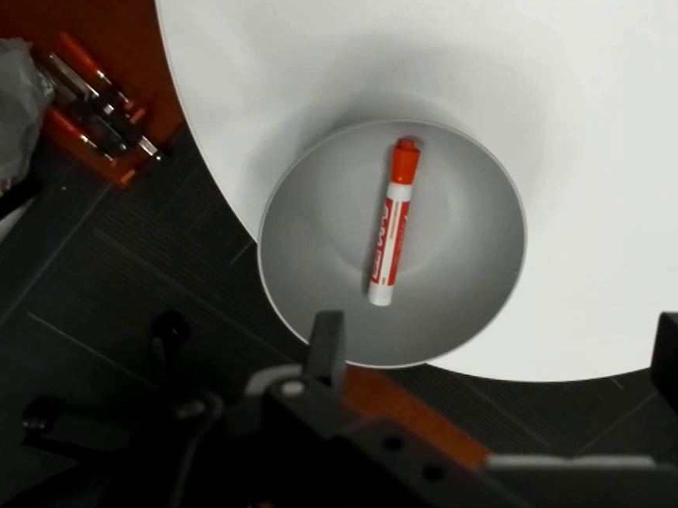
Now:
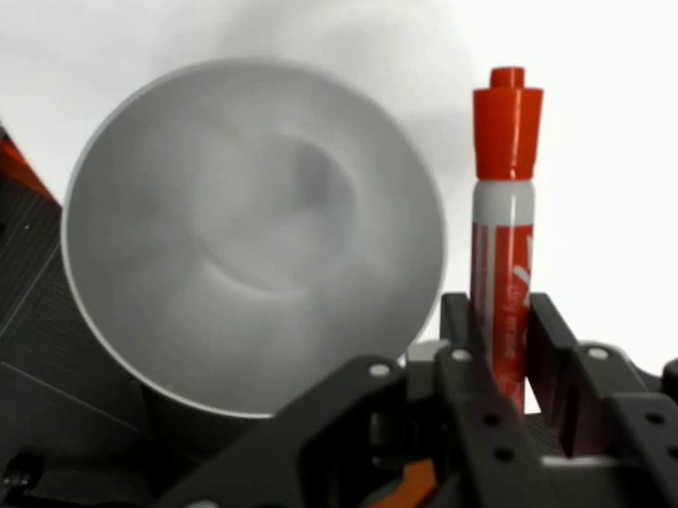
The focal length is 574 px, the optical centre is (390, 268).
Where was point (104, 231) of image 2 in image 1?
[282, 220]
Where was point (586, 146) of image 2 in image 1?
[623, 178]
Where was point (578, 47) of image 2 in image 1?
[626, 105]
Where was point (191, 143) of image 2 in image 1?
[340, 158]
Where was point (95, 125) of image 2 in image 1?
[265, 137]
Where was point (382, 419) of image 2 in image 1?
on the gripper
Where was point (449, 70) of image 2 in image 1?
[531, 115]
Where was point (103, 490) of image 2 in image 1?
[113, 438]
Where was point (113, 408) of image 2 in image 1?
[130, 362]
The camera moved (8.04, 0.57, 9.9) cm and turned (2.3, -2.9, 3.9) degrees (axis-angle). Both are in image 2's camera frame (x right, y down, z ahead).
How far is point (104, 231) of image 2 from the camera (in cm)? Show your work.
Same point in image 1: (282, 220)
Lens distortion: small
Corrected for the turn = (282, 220) rotated by (-2.3, 2.9, -3.9) degrees = (310, 250)
Shift in x = 310 - 104 = 206 px
Pixels from centre = 310 - 390 = -80 px
Depth = (focal length * move right - pixels from centre * move ahead) / shift = (574 * 8.04 - (-80) * 9.9) / 206 = (4614.96 - (-792)) / 206 = 5406.96 / 206 = 26.2 cm
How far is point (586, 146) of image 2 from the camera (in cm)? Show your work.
Same point in image 1: (623, 178)
Lens distortion: small
Corrected for the turn = (623, 178) rotated by (-2.3, 2.9, -3.9) degrees = (650, 183)
Shift in x = 650 - 586 = 64 px
Pixels from centre = 650 - 390 = 260 px
Depth = (focal length * move right - pixels from centre * move ahead) / shift = (574 * 8.04 - 260 * 9.9) / 64 = (4614.96 - 2574) / 64 = 2040.96 / 64 = 31.9 cm
